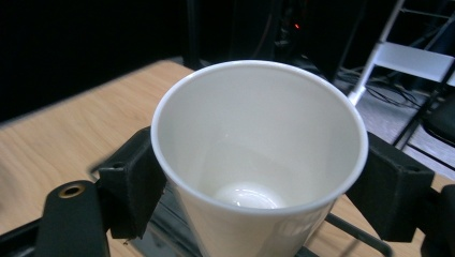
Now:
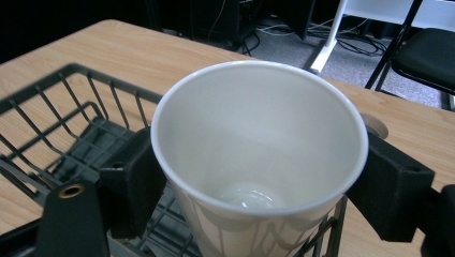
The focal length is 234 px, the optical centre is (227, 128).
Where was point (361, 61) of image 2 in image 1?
[389, 111]
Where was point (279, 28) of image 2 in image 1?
[309, 69]
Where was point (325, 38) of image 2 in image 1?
[354, 83]
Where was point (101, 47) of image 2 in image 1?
[161, 87]
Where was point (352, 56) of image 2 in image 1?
[380, 104]
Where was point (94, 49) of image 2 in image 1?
[156, 89]
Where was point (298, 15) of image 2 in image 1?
[330, 60]
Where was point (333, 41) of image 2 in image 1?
[361, 87]
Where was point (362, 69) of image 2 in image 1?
[389, 118]
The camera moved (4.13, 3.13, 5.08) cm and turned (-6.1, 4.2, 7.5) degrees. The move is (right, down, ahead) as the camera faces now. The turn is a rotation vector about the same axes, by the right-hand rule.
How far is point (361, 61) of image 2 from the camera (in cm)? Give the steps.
Match in image 1: (389, 111)
Lens distortion: small
Without the rotation = (389, 111) rotated by (6.1, -4.2, -7.5) degrees = (362, 68)
Disparity in y = 68 - 61 = 7 px, too small to triangulate
Depth by eye ≈ 155.7 cm
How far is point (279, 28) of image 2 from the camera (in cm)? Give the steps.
Match in image 1: (309, 69)
Lens distortion: small
Without the rotation = (309, 69) rotated by (6.1, -4.2, -7.5) degrees = (283, 34)
Disparity in y = 34 - 28 = 6 px, too small to triangulate
Depth by eye ≈ 189.4 cm
